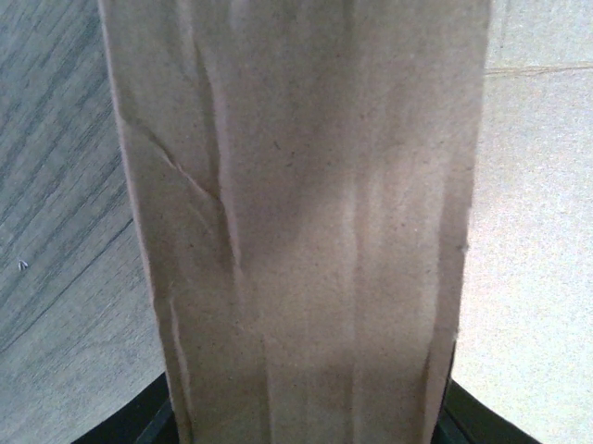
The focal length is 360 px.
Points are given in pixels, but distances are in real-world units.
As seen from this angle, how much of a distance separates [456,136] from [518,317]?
128mm

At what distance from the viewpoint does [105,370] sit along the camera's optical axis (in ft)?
0.568

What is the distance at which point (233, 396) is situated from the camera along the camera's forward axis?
0.061 m

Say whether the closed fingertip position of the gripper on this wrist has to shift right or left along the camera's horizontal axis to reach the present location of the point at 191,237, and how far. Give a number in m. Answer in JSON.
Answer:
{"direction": "left", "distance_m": 0.017}

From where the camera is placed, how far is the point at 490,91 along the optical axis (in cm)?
12.5

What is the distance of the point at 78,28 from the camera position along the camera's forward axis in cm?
13.7

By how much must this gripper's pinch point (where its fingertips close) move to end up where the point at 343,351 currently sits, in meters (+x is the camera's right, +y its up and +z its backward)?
(0.006, 0.015, 0.038)

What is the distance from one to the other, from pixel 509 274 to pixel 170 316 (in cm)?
13.2

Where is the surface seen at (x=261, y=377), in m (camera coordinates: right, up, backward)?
(-0.006, -0.025, -0.060)

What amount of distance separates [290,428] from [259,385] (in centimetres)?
1.0

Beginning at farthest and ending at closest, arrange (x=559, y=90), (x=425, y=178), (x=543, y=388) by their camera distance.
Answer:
(x=543, y=388)
(x=559, y=90)
(x=425, y=178)

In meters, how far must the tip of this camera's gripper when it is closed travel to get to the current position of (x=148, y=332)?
0.100

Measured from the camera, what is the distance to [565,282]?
0.138 meters

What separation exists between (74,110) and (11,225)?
0.062 metres

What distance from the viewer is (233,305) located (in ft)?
0.184

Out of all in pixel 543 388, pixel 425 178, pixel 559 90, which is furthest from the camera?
pixel 543 388

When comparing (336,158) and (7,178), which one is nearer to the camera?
(336,158)

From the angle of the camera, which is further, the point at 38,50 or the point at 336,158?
the point at 38,50

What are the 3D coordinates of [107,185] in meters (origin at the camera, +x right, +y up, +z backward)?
(-0.081, 0.017, -0.151)

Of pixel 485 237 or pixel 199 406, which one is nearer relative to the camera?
pixel 199 406

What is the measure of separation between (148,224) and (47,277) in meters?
0.148

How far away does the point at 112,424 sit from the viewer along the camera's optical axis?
0.054 meters

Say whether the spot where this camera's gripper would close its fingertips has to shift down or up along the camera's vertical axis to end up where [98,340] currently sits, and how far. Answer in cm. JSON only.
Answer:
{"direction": "down", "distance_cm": 2.0}

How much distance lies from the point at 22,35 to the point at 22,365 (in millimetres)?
152

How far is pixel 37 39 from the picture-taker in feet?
0.459

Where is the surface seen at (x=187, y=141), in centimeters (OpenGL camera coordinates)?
(-1.6, 1.2, -5.0)

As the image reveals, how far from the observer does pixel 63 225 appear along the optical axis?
0.517 feet
